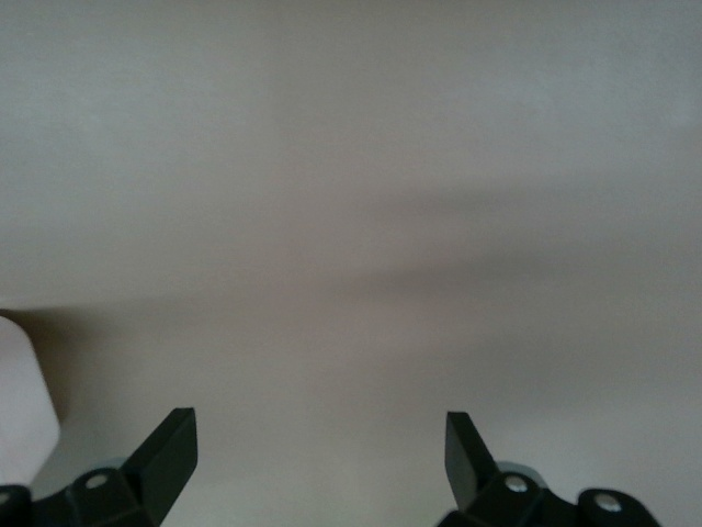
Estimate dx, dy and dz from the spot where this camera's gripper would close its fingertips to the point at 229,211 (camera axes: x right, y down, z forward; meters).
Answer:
(-0.127, -0.119, 0.307)

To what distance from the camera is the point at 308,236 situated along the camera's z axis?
488mm

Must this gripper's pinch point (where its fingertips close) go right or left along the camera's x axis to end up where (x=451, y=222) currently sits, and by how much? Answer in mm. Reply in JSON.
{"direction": "right", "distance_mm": 126}

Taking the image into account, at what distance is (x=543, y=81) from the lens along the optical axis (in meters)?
0.468

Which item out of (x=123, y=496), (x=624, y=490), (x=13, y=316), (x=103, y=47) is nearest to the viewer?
(x=123, y=496)

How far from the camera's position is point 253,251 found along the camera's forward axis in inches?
19.15

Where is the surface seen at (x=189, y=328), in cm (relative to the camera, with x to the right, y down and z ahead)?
(-19.6, 7.6, 50.5)

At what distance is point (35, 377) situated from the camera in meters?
0.473

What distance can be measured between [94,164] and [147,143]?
6.0 centimetres

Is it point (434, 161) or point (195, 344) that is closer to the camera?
point (434, 161)

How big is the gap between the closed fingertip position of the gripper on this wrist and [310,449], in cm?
45.4

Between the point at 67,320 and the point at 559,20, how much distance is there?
64.2 centimetres

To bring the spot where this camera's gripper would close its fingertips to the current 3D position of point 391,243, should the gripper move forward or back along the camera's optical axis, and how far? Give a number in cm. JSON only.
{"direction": "forward", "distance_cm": 33.8}

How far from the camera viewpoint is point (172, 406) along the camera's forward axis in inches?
20.92

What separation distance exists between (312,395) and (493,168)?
0.358m

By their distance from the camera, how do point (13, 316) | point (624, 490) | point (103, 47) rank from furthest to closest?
point (624, 490) → point (13, 316) → point (103, 47)

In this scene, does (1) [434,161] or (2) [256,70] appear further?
(1) [434,161]

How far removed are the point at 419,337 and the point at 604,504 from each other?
45.0 cm

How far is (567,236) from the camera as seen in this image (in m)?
0.524

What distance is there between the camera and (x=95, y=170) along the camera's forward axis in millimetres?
443

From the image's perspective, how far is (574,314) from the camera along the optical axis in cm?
55.7

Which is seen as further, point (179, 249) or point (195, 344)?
point (195, 344)

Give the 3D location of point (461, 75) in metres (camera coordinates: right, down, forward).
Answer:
(0.116, -0.206, 0.457)

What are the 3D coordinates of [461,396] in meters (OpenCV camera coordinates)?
(0.146, 0.178, 0.574)

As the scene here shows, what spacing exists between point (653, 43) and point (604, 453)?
0.558 meters

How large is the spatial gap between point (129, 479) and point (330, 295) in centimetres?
40.1

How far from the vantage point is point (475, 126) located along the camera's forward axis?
474mm
